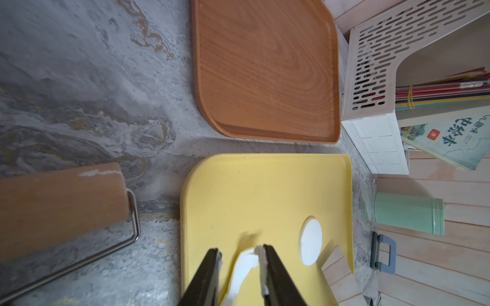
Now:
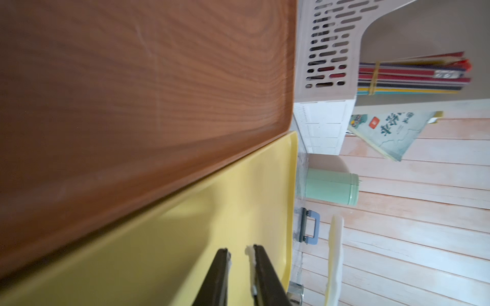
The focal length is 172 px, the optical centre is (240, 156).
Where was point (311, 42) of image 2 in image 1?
[356, 78]
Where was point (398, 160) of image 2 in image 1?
[472, 168]
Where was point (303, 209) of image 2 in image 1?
[373, 233]
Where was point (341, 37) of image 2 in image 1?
[379, 72]
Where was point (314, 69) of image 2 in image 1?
[359, 96]
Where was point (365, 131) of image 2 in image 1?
[423, 143]
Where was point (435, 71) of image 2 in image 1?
[460, 84]
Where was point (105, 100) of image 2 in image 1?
[265, 108]
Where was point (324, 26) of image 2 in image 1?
[365, 67]
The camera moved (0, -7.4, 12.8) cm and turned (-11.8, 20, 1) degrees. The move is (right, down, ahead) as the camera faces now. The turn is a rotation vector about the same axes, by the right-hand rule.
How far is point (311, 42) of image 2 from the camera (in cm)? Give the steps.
Match in image 1: (356, 78)
Lens distortion: small, but non-square pixels can throw off triangulation
Depth ≈ 27.5 cm
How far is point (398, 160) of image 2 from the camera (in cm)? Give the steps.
Match in image 1: (472, 168)
Lens distortion: small
Without the rotation = (472, 168) rotated by (11.8, -20, -1) degrees = (355, 131)
Parallax in x = 355 − 398 = -43 px
Pixels from centre = 355 − 240 = 115 px
Depth = (focal length × move right − pixels from centre × move ahead) ÷ parallax = (172 × 0 − 115 × 12.8) ÷ (-43) = (0 − 1472) ÷ (-43) = -1472 ÷ (-43) = 34.2 cm
